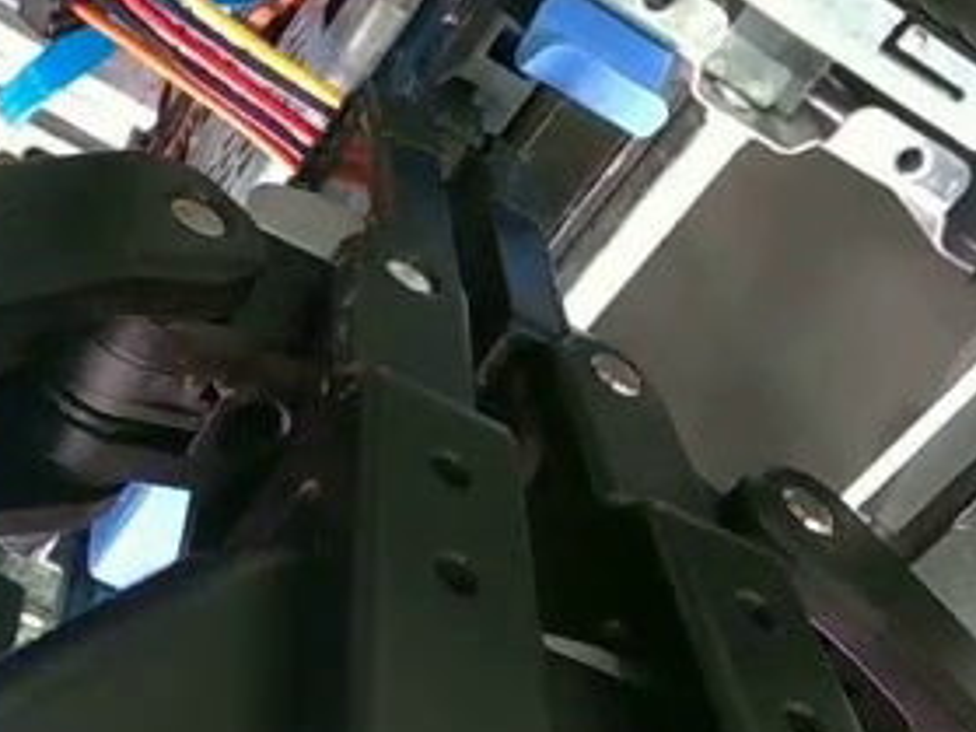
[INFO] the small blue latch near (585,50) width across (centimetres): 1.0
[INFO] depth to the small blue latch near (585,50) (centimetres): 14.6
[INFO] the small blue latch near (585,50) length estimate (centimetres): 1.6
